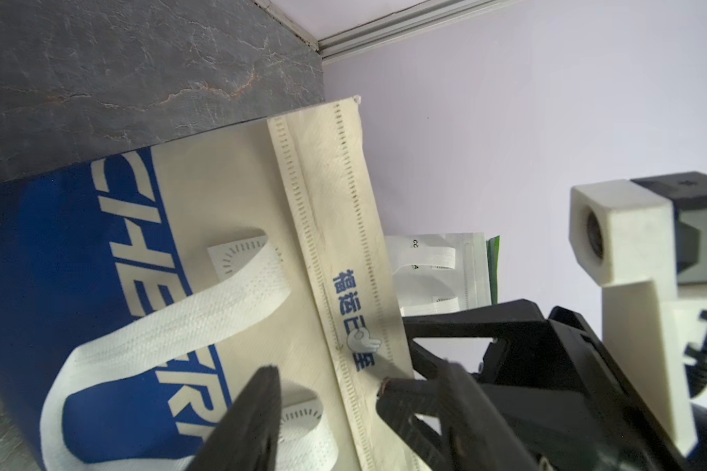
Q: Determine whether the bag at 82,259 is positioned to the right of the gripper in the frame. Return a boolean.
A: false
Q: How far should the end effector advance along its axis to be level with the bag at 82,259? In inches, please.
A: approx. 2.2 inches
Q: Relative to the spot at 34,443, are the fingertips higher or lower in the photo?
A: higher
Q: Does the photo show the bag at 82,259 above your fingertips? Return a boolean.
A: true
